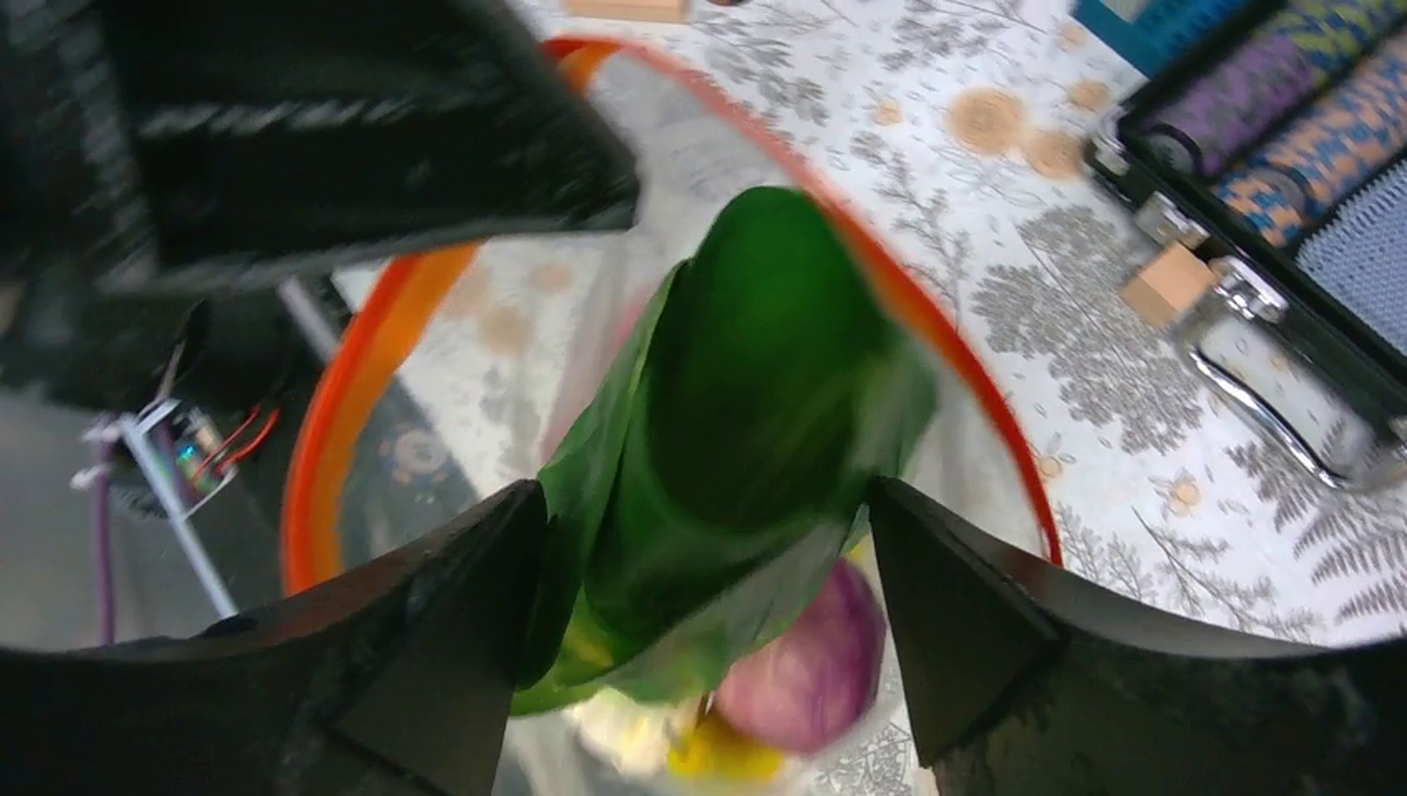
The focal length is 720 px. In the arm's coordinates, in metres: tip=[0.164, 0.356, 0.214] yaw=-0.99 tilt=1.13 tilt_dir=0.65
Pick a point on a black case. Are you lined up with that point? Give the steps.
Black case: pixel (1351, 357)
Going straight down, the gripper lands at: (706, 494)
Gap right in the picture ~ 0.248 m
Gap up in the picture ~ 0.074 m
Picture right, in the arm's axes = (cos(yaw), sin(yaw)) = (cos(-0.99), sin(-0.99)) = (0.549, -0.836)
Picture up, in the arm's axes = (-sin(yaw), cos(yaw)) = (0.836, 0.549)
Move = gap right * picture right + gap up * picture up = 0.248 * (0.549, -0.836) + 0.074 * (0.836, 0.549) = (0.198, -0.167) m
Goal = tip + move = (0.164, 0.356) + (0.198, -0.167) = (0.362, 0.189) m
Distance to move = sqrt(0.198**2 + (-0.167)**2) = 0.259 m
Lined up (within 0.02 m)? 0.259 >= 0.02, so no
